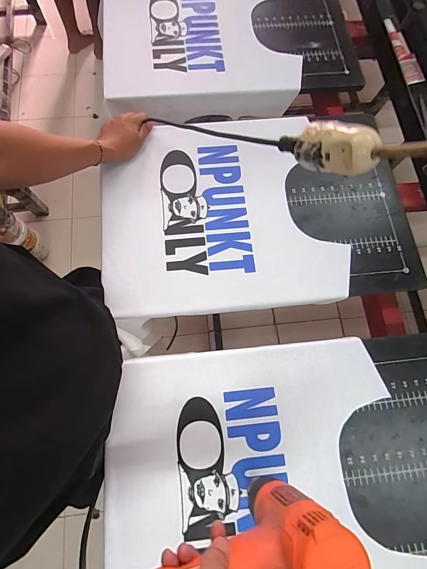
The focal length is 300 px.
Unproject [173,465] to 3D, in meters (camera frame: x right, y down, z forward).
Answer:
(-0.062, 0.276, 0.494)

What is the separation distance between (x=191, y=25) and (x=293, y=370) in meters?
0.830

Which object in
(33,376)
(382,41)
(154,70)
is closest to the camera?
(33,376)

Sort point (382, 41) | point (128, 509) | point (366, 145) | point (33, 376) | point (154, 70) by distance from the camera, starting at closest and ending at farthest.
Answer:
point (366, 145)
point (33, 376)
point (128, 509)
point (154, 70)
point (382, 41)

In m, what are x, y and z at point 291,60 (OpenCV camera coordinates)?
(0.189, -0.541, 0.682)

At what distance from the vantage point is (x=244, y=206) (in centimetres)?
59.2

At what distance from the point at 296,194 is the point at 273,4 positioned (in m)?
0.581

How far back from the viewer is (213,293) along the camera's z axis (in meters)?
0.545

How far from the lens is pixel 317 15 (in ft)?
2.326

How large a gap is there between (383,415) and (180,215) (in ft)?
1.619

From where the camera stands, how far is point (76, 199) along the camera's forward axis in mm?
1485

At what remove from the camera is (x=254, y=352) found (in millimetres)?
539

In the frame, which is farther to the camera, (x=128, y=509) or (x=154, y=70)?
(x=154, y=70)

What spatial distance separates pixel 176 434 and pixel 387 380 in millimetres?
366

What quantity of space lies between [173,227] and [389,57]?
79.2 cm

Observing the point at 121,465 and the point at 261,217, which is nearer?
the point at 121,465

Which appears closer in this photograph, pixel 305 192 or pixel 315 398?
pixel 315 398

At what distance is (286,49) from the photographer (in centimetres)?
69.9

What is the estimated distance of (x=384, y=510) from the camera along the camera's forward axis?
0.509 meters

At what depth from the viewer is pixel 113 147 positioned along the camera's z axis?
1.809 ft

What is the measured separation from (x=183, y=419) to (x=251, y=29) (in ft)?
2.949

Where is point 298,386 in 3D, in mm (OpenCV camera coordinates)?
(141, 166, 531)

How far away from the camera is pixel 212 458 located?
50.1 centimetres
